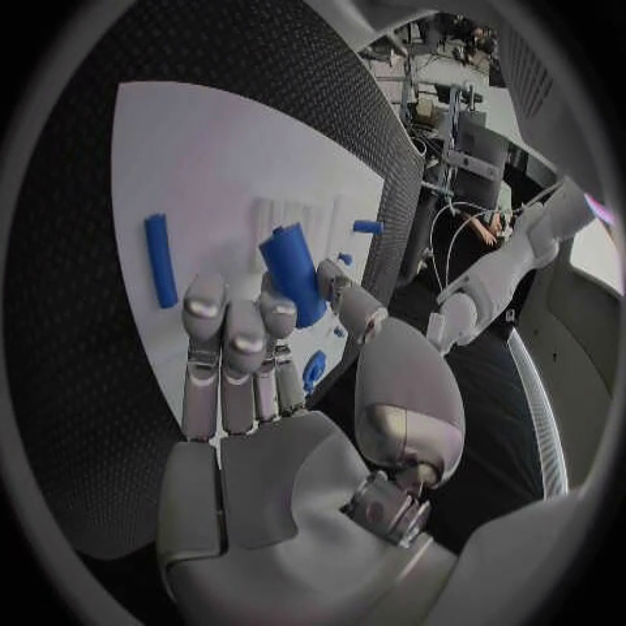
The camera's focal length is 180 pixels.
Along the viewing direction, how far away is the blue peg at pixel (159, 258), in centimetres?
8.3
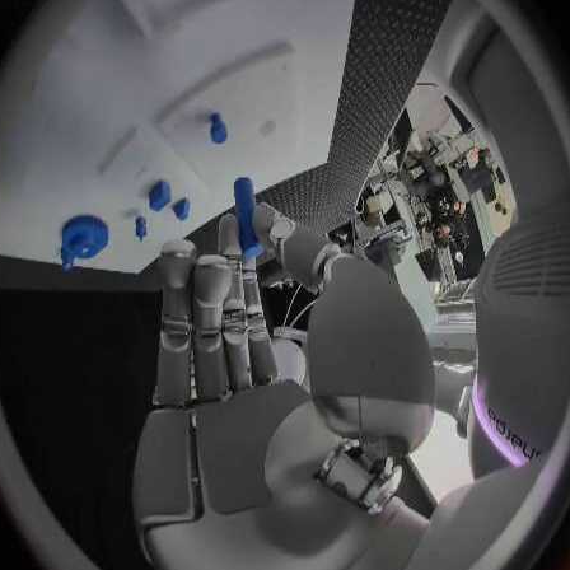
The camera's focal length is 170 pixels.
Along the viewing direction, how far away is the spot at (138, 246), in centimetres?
20.2
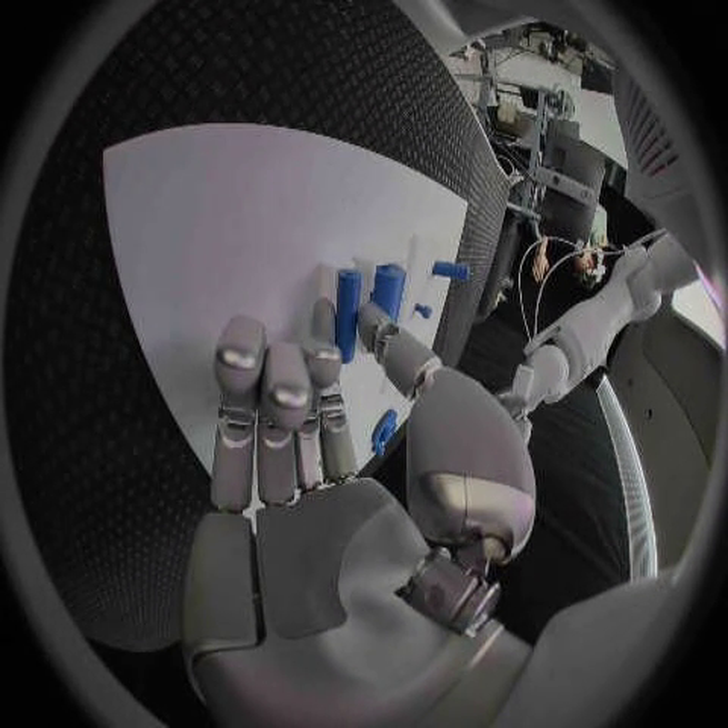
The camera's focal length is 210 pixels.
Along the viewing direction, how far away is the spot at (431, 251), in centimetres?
23.9
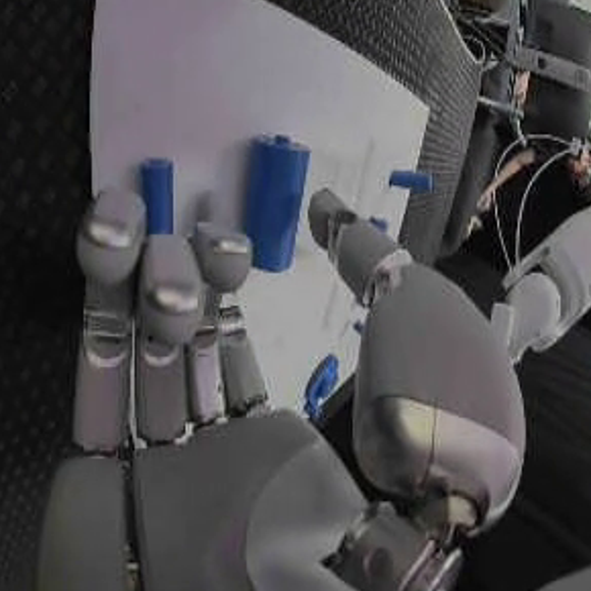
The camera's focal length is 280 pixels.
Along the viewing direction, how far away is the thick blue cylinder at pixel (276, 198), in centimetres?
14.0
